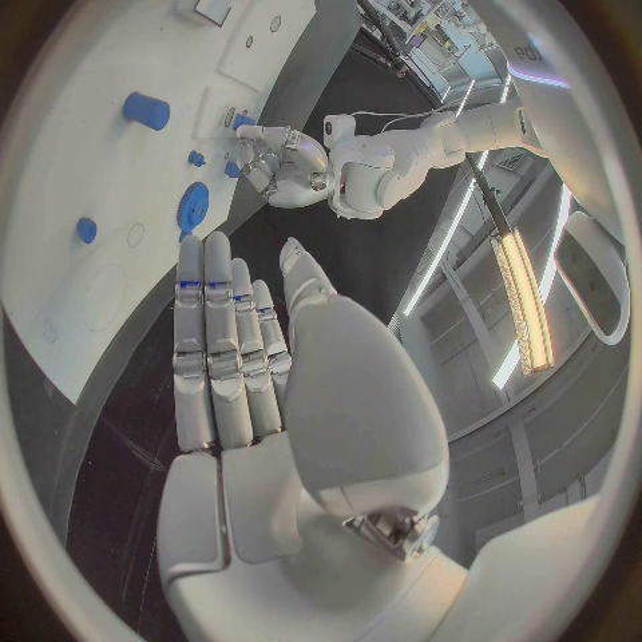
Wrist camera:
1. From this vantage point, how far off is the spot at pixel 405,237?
About 3.9 ft from the camera.
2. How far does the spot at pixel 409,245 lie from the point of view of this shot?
I'd say 4.0 ft.
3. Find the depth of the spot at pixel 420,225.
Somewhere near 3.8 ft.
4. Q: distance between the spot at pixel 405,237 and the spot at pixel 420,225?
They're about 0.5 ft apart.
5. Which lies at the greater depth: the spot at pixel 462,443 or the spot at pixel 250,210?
The more distant is the spot at pixel 462,443.
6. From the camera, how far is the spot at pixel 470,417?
It's 5.8 ft away.
